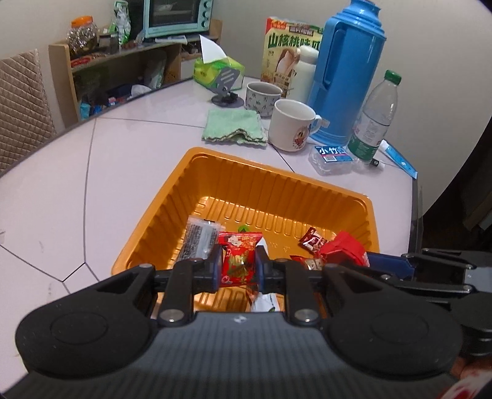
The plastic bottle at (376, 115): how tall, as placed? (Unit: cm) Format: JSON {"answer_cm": 21.7}
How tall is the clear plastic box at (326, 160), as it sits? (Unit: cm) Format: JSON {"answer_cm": 3.4}
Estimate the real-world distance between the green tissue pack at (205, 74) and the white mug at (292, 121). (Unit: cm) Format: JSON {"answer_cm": 35.8}
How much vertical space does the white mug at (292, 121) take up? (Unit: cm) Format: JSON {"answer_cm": 8.7}
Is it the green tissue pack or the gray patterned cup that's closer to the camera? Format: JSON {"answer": "gray patterned cup"}
